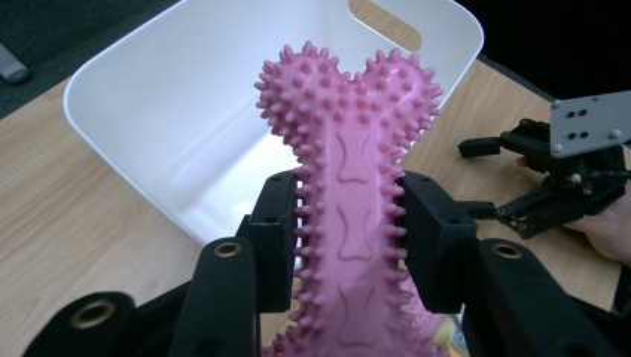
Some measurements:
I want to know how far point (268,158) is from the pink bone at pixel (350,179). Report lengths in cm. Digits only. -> 25.8
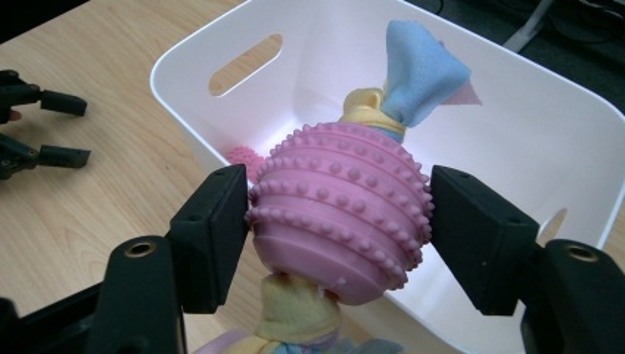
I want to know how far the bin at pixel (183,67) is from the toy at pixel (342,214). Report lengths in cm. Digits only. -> 19.6
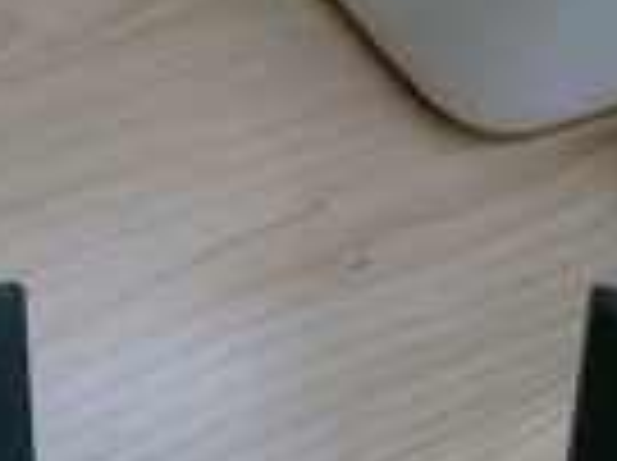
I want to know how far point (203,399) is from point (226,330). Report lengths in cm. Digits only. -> 2.1
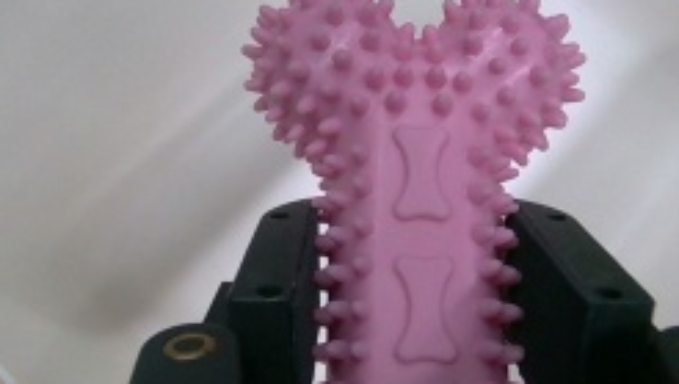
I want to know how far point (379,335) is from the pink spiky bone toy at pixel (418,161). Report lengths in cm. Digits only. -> 2.9
